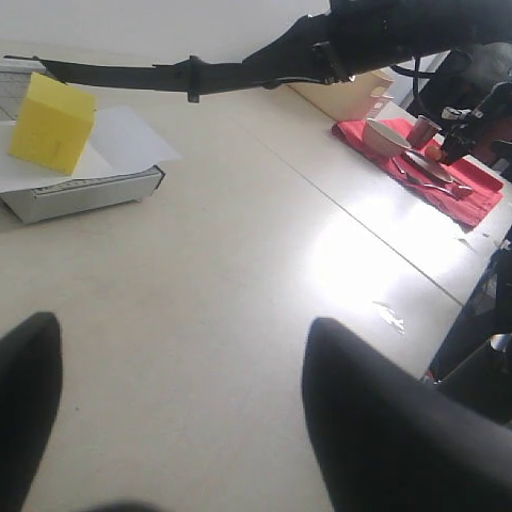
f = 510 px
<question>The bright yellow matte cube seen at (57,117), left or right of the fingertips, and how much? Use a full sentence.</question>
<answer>The side-to-side move that centers the gripper on the bright yellow matte cube seen at (57,117) is 0.107 metres left.</answer>
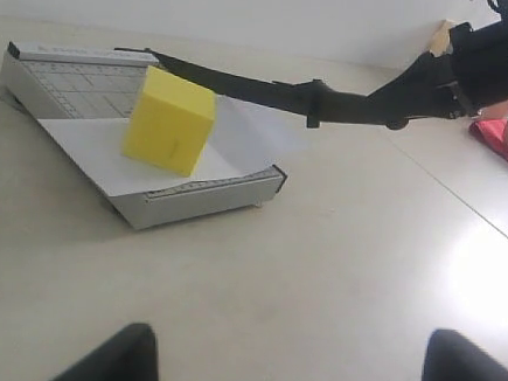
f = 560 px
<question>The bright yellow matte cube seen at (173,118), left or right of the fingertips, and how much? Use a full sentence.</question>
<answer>The side-to-side move that centers the gripper on the bright yellow matte cube seen at (173,118) is 0.091 metres left.</answer>
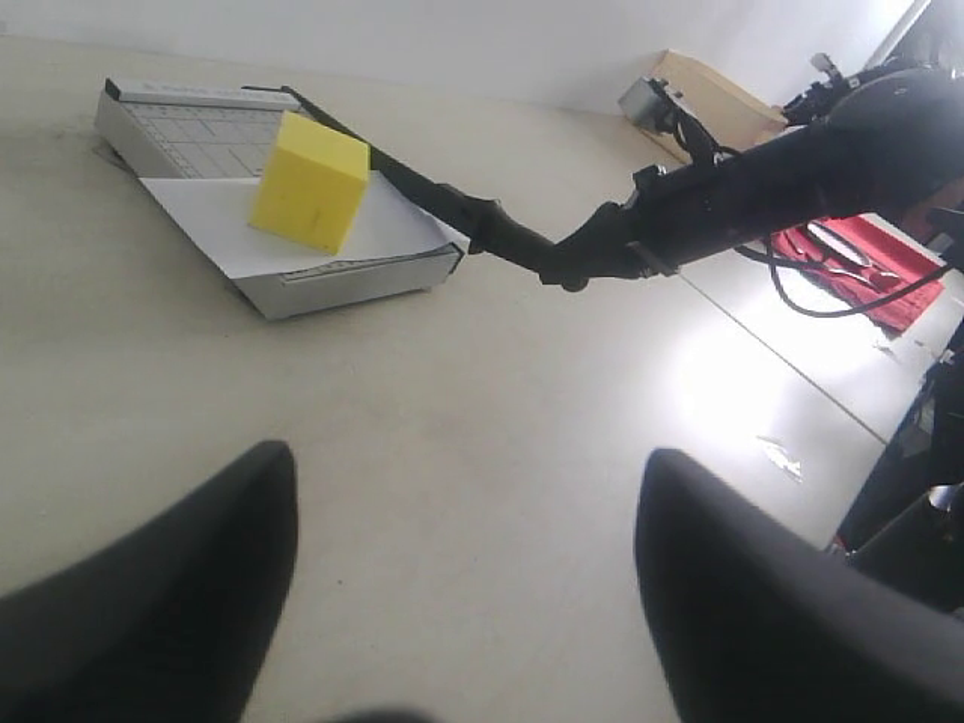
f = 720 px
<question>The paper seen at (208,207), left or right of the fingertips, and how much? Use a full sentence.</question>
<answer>The side-to-side move that centers the gripper on the paper seen at (208,207) is 0.162 metres left.</answer>
